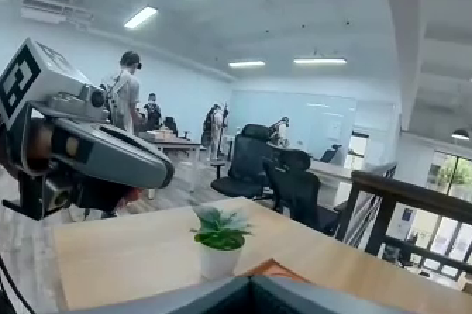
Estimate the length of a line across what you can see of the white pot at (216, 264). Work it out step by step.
Physical size ≈ 7.8 cm
Edge pixels: (200, 261), (235, 265)
Size in pixels = √((235 - 200)² + (265 - 261)²) = 35 px
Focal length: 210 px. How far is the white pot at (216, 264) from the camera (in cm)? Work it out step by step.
Depth = focal length · physical size / size in pixels = 210 · 7.8 / 35 = 46.8 cm
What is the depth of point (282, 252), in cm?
63.5
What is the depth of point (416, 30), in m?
1.27
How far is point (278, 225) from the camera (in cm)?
82.9
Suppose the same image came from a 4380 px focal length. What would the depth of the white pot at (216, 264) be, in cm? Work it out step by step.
Depth = focal length · physical size / size in pixels = 4380 · 7.8 / 35 = 976.1 cm
